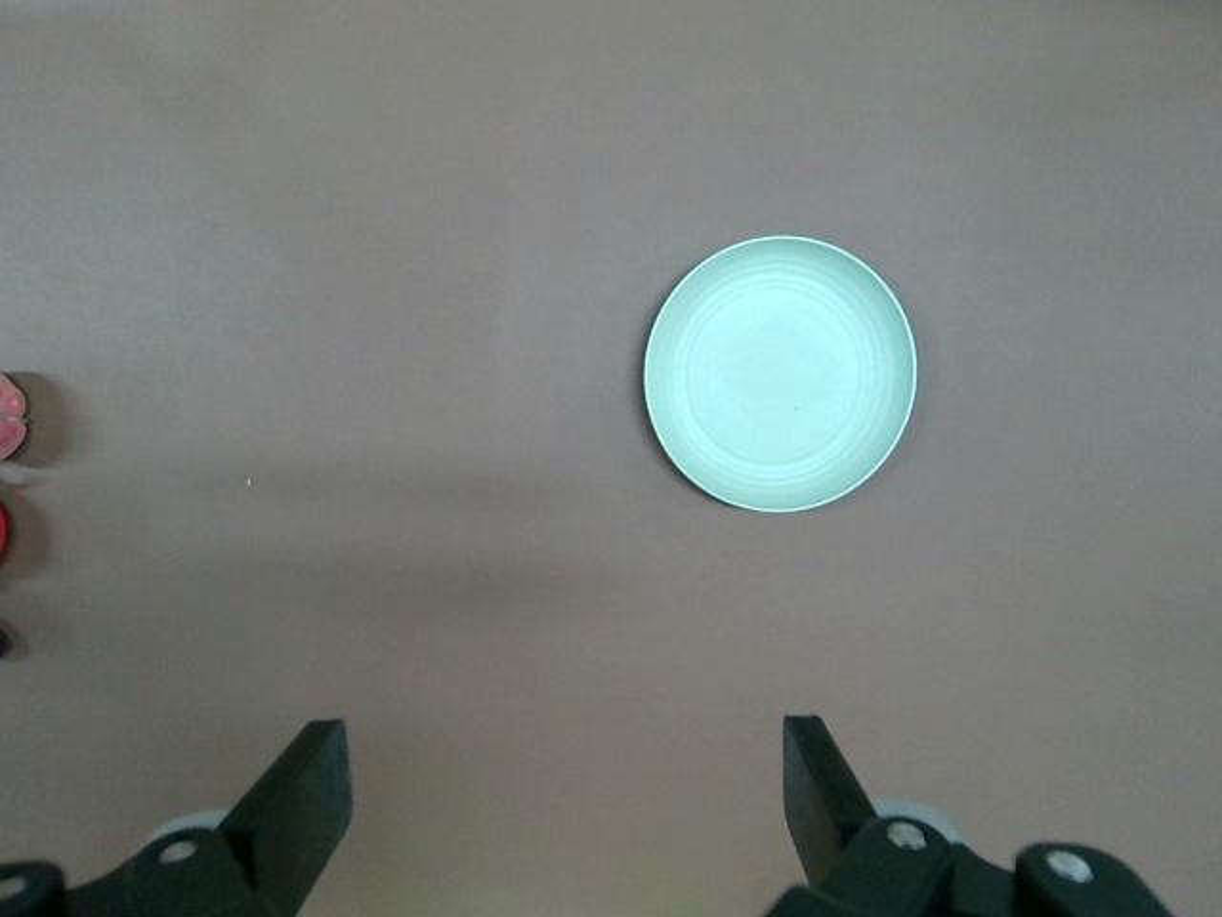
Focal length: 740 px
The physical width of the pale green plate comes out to 220 mm.
